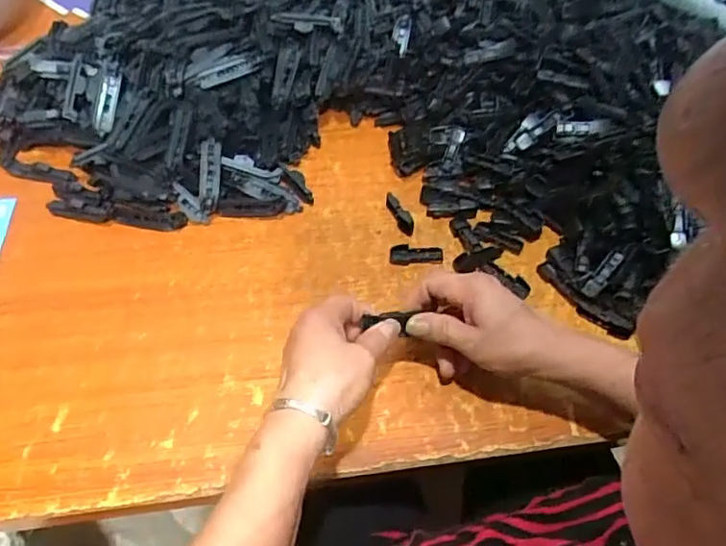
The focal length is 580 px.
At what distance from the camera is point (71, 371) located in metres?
0.486

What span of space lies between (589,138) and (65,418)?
0.540 metres

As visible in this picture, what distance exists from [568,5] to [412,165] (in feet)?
0.868

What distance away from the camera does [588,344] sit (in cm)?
43.1

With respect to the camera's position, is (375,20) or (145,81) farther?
(375,20)

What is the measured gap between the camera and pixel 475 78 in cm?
62.5

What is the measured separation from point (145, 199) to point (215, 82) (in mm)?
140

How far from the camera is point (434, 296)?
0.465 meters

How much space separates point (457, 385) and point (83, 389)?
31.3 cm

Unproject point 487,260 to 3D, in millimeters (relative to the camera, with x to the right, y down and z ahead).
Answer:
(120, -12, 559)

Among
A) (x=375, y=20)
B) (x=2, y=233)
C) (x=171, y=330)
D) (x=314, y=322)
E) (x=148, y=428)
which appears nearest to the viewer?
(x=314, y=322)

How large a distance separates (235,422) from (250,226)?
0.202m

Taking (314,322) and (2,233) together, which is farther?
(2,233)

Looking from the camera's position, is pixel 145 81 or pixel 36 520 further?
pixel 145 81

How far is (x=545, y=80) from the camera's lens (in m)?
0.606

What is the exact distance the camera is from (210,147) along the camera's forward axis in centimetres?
57.8

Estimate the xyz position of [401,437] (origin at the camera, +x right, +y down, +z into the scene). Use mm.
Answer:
(31, 133, 465)

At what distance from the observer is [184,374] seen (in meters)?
0.485

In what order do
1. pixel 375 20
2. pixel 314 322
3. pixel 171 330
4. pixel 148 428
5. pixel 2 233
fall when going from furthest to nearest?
pixel 375 20, pixel 2 233, pixel 171 330, pixel 148 428, pixel 314 322

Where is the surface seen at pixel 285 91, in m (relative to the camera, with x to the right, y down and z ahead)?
(-0.083, -0.194, 0.618)

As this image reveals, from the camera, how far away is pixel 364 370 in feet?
1.296

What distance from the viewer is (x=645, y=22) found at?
2.066 feet
